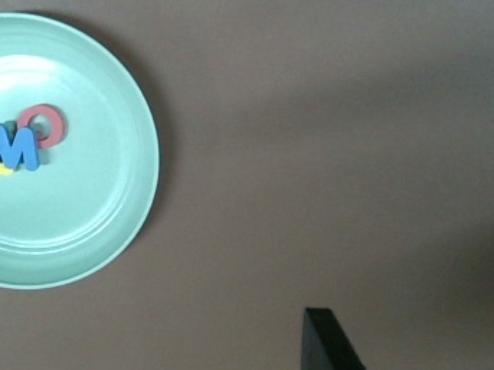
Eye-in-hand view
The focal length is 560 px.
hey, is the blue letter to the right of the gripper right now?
no

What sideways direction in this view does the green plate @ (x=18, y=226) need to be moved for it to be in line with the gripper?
right

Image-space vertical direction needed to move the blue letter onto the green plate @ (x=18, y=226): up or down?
down

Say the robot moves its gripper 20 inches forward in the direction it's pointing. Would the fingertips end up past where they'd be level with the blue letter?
yes

